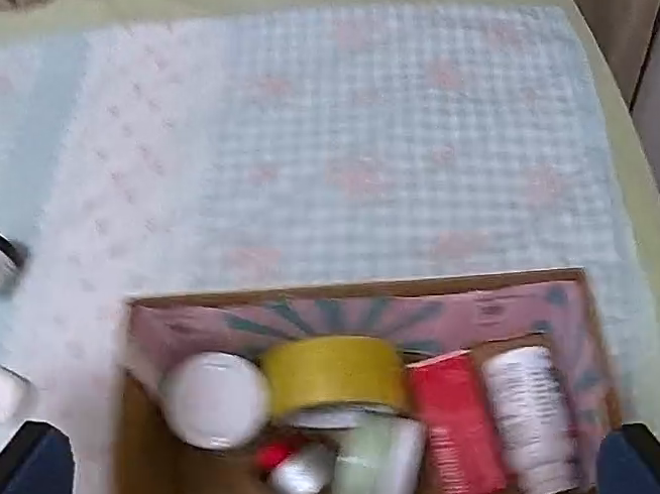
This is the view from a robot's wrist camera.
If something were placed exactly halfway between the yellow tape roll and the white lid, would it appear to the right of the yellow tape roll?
No
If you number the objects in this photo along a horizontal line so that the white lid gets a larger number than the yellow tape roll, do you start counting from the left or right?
Right
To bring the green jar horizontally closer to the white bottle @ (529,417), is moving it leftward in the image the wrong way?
Yes
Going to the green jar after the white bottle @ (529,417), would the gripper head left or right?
Left
